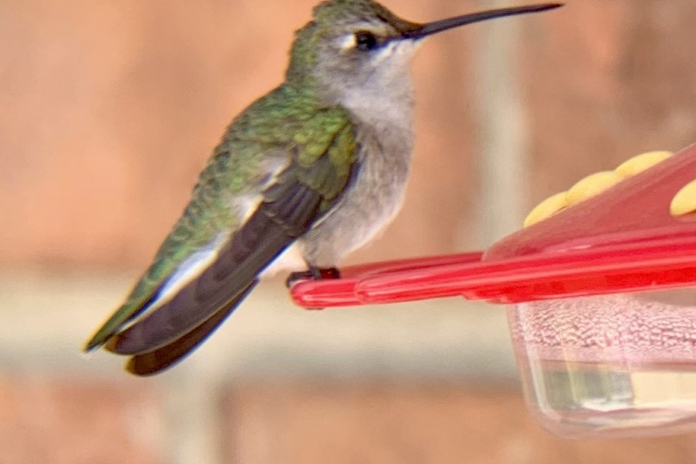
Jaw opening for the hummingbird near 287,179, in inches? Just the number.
1.0
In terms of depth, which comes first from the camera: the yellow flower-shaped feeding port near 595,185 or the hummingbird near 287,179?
yellow flower-shaped feeding port
